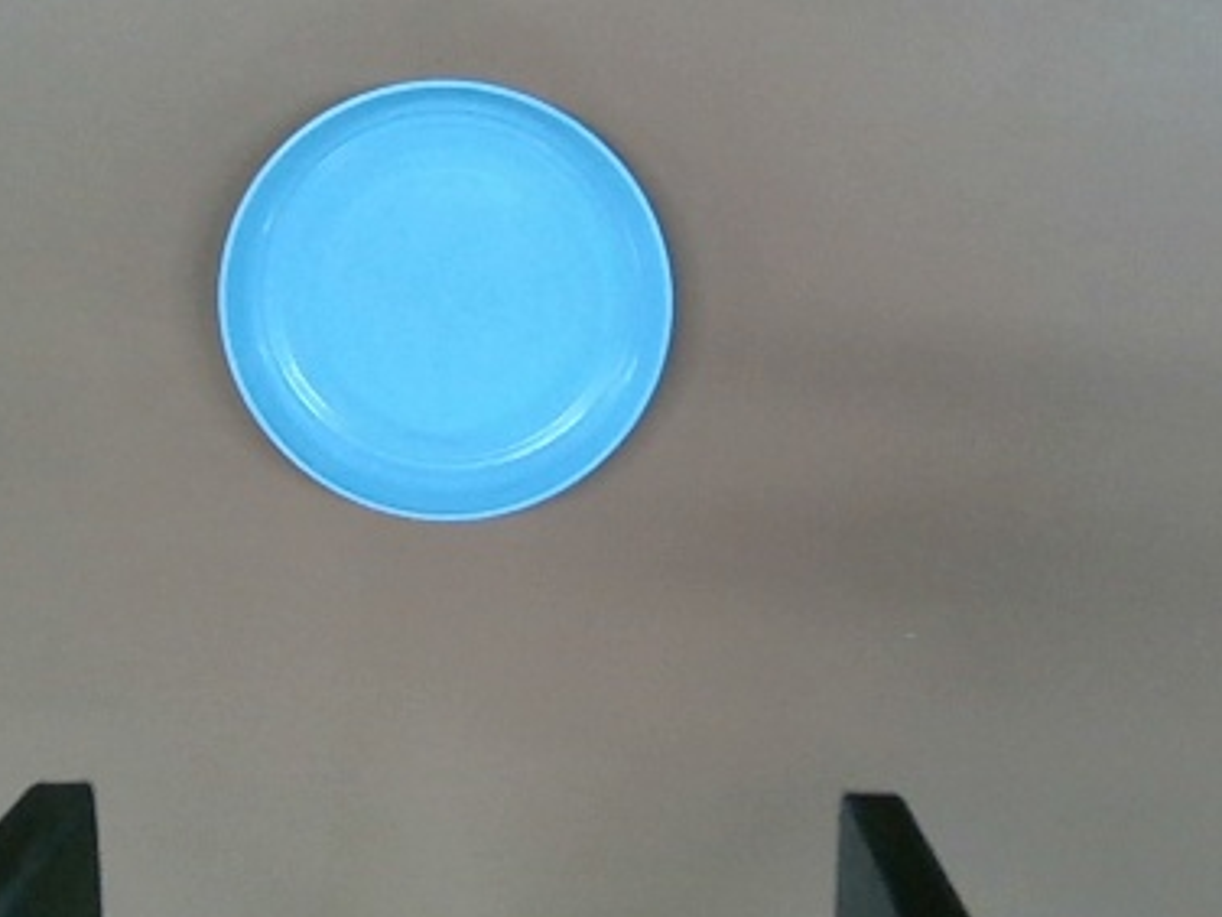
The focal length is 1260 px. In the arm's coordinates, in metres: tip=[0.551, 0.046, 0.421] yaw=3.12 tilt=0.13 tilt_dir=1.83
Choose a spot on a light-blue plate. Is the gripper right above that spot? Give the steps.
Light-blue plate: at (443, 297)
Where the gripper would land: (497, 273)
Error right in the image ~ -0.025 m
Error up in the image ~ -0.011 m
Image right, in the arm's axes = (cos(yaw), sin(yaw)) = (cos(3.12), sin(3.12)) = (-1.000, 0.022)
Image up, in the arm's axes = (-sin(yaw), cos(yaw)) = (-0.022, -1.000)
Move = error right * image right + error up * image up = -0.025 * (-1.000, 0.022) + (-0.011) * (-0.022, -1.000) = (0.025, 0.010) m
Goal = tip + move = (0.551, 0.046) + (0.025, 0.010) = (0.576, 0.056) m
Length of the move = sqrt(0.025**2 + 0.010**2) = 0.027 m
Lined up (within 0.02 m)? 0.027 >= 0.02, so no
